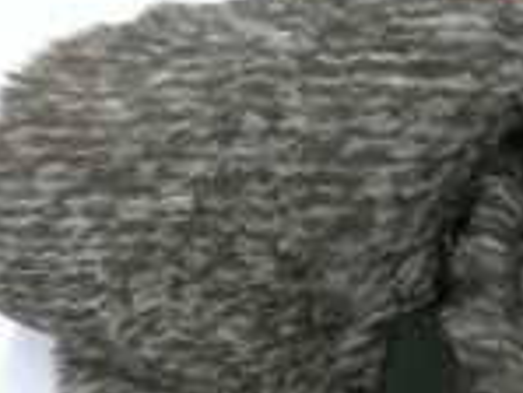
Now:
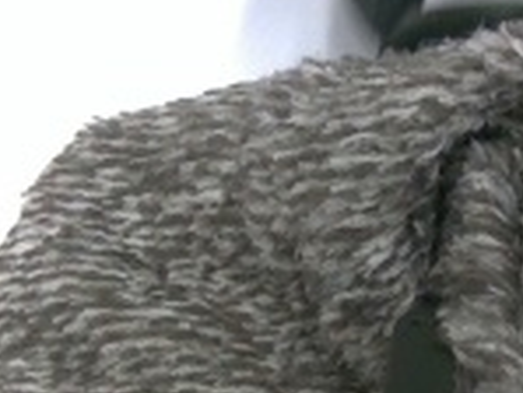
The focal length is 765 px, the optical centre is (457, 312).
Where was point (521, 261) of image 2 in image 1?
moved
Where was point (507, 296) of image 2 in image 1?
moved
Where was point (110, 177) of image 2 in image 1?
moved
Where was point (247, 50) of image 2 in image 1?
out of view
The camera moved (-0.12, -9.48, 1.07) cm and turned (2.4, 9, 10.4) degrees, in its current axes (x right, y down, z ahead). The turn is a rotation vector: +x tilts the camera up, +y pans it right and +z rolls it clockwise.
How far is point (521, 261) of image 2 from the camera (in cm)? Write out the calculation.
Same point in image 1: it moved, so can't triangulate
Depth by eye ≈ 9.0 cm
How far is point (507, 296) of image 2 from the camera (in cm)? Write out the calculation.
Same point in image 1: it moved, so can't triangulate
Depth by eye ≈ 8.7 cm
